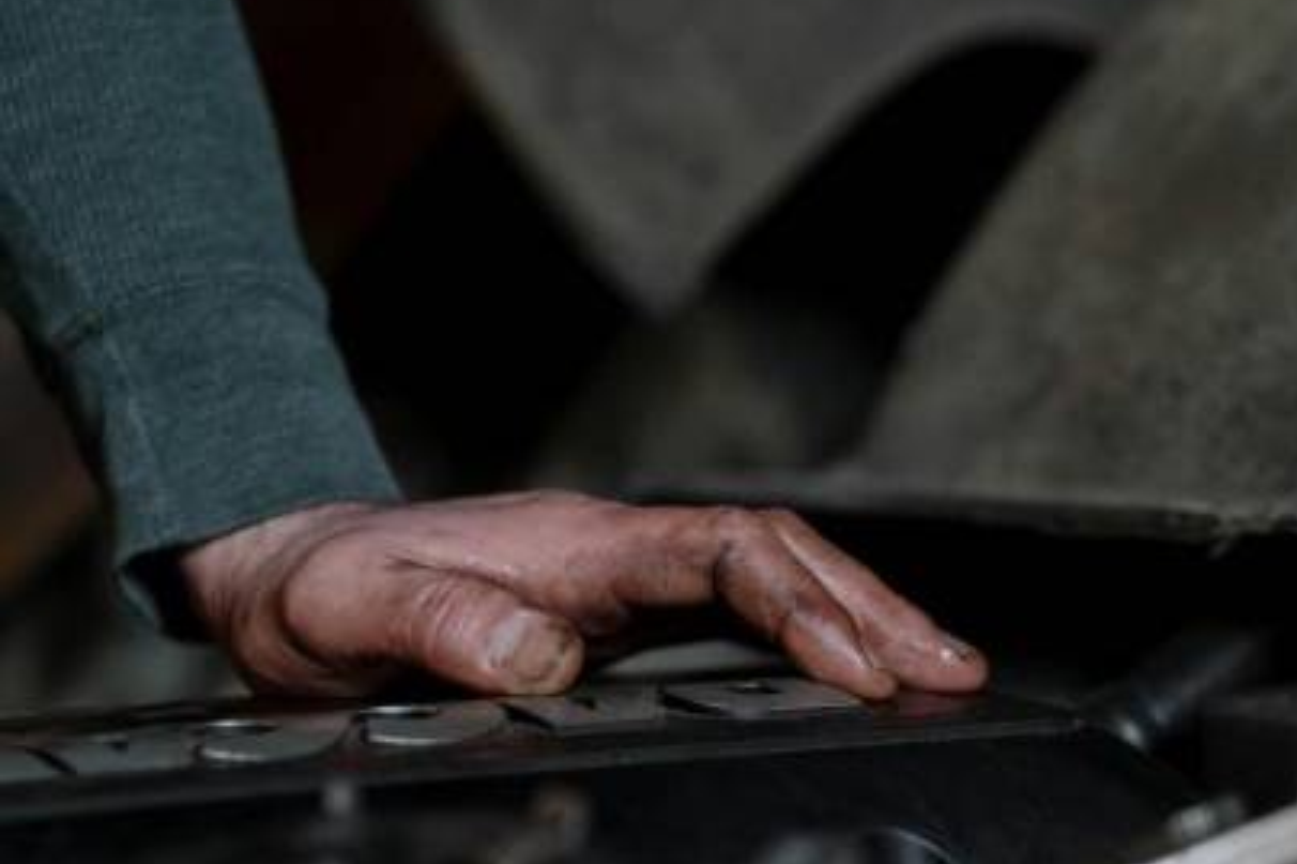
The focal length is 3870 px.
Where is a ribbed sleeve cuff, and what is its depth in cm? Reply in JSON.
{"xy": [213, 422], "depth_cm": 90.8}
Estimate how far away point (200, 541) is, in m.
0.900
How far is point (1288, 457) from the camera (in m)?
0.851
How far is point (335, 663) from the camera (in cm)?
86.1
